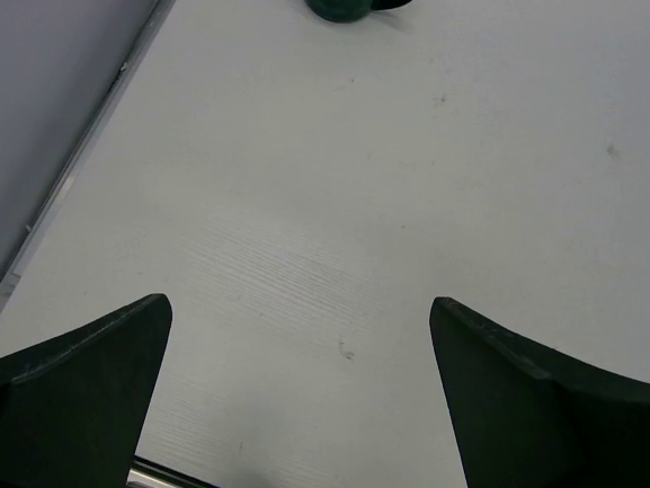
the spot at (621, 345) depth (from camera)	41.7 centimeters
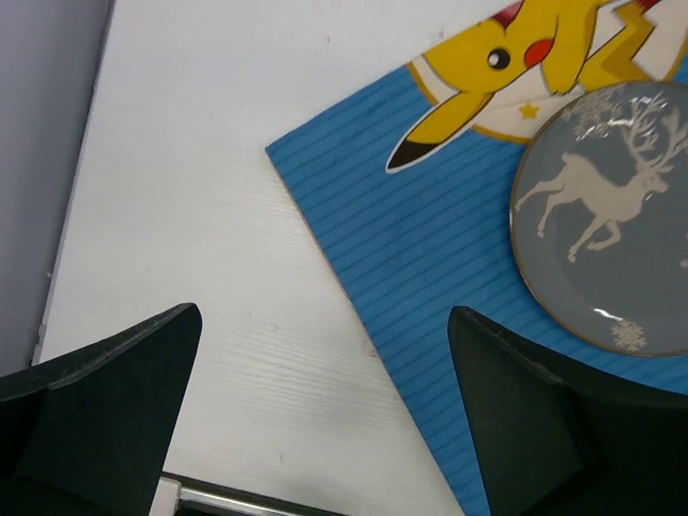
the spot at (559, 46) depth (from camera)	34.5 centimeters
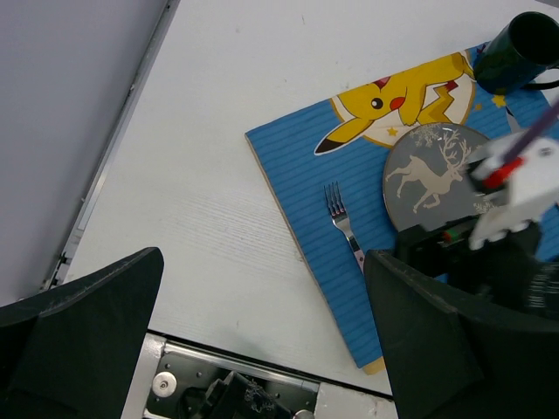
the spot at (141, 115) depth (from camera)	48.7 centimeters
